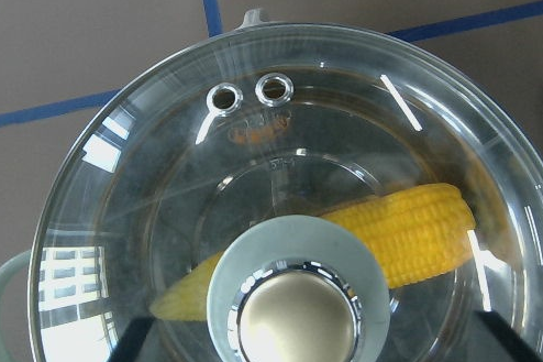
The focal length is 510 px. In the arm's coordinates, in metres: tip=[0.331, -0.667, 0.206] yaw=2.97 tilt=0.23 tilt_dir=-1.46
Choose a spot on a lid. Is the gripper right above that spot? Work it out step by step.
Lid: pixel (179, 133)
Going straight down, the gripper lands at: (310, 320)
Error right in the image ≈ -0.065 m
Error up in the image ≈ 0.074 m
Image right, in the arm's axes = (cos(yaw), sin(yaw)) = (cos(2.97), sin(2.97)) = (-0.985, 0.171)
Image up, in the arm's axes = (-sin(yaw), cos(yaw)) = (-0.171, -0.985)
Move = error right × image right + error up × image up = -0.065 × (-0.985, 0.171) + 0.074 × (-0.171, -0.985) = (0.051, -0.084) m
Goal = tip + move = (0.331, -0.667) + (0.051, -0.084) = (0.382, -0.751) m
Length of the move = √(0.051² + (-0.084)²) = 0.098 m
Lined up (within 0.02 m)? 0.098 ≥ 0.02, so no
